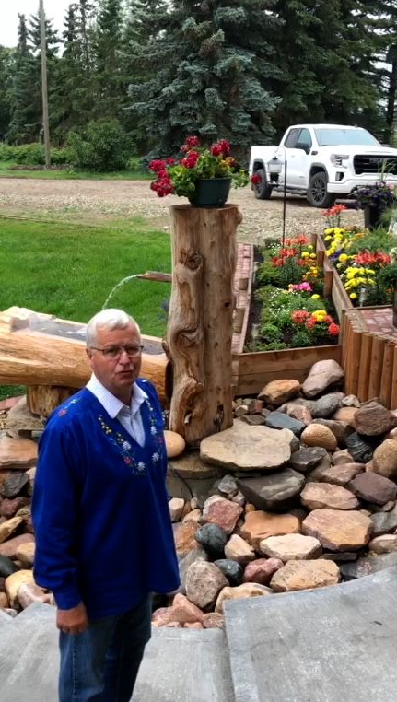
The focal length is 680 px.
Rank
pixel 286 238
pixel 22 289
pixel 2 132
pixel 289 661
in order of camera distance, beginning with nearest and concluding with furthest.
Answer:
pixel 289 661
pixel 22 289
pixel 286 238
pixel 2 132

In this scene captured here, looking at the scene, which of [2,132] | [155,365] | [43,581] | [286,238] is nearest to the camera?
[43,581]

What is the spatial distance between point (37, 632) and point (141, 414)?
4.59ft

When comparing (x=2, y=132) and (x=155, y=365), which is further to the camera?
(x=2, y=132)

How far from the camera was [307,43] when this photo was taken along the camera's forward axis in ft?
89.9

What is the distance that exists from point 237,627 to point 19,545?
192cm

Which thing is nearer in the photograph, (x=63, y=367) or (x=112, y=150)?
(x=63, y=367)

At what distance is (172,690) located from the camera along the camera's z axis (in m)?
2.55

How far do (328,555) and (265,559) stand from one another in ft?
1.06

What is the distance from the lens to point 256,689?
95.6 inches

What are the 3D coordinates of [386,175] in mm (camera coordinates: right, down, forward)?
(3879, -3623, 14105)

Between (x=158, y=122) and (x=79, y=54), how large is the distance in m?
21.7

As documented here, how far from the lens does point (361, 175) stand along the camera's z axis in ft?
45.0

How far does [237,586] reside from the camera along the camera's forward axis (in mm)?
3471

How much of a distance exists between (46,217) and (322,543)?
1140cm

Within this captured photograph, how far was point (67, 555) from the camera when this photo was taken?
73.2 inches

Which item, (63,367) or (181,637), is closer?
(181,637)

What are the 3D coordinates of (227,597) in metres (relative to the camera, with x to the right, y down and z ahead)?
(0.14, 1.19, 3.31)

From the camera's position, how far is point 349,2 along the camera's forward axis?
29.9 meters

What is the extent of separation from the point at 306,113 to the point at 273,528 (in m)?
27.9

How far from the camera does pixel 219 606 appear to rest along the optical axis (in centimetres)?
331

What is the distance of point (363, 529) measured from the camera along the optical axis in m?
3.63

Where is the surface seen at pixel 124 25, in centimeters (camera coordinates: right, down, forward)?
(-491, -2170, 4534)
